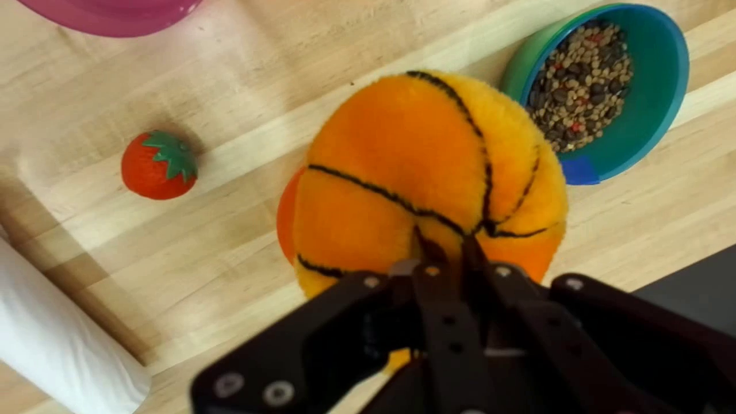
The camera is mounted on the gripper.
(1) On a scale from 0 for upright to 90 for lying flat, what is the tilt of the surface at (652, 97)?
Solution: 16 degrees.
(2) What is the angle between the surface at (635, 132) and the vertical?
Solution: 17 degrees.
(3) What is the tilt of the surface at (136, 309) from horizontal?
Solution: 0 degrees.
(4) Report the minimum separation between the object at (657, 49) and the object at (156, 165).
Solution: 207 mm.
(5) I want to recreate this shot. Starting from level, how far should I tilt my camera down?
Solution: 61 degrees.
